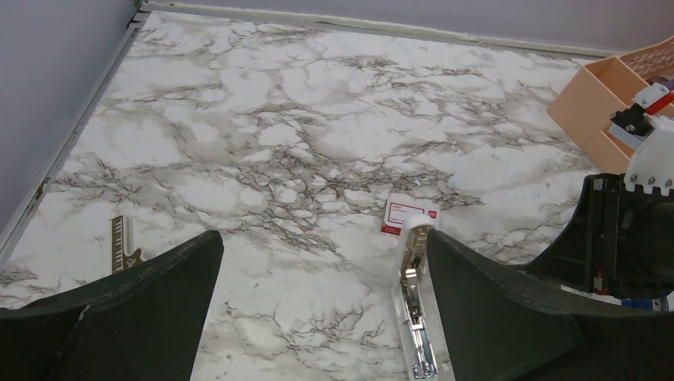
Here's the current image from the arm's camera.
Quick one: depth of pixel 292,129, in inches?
19.3in
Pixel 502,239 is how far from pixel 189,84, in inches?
19.4in
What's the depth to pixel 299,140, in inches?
19.0in
